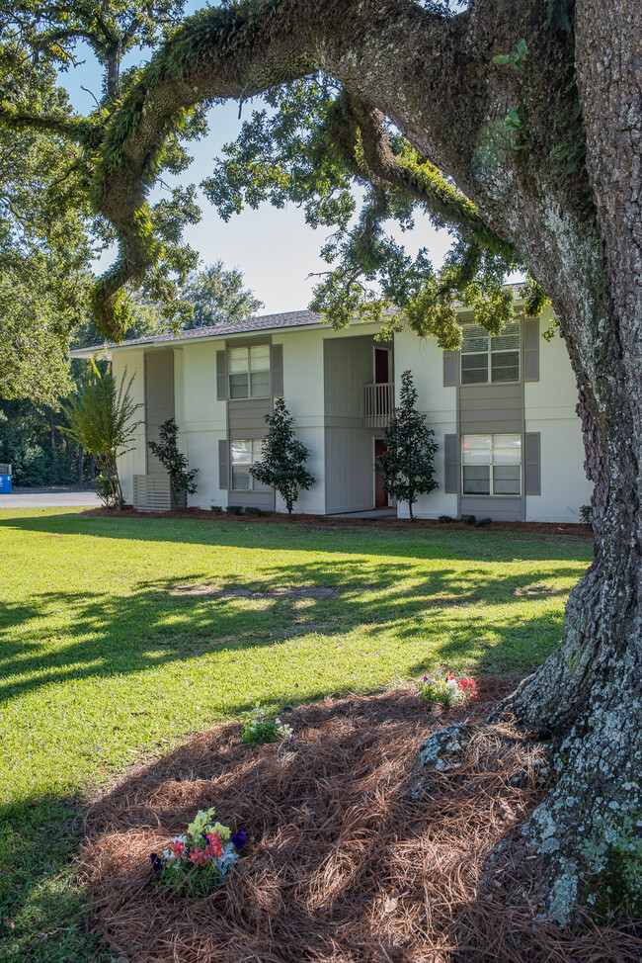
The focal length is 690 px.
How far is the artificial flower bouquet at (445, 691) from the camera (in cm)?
409.0
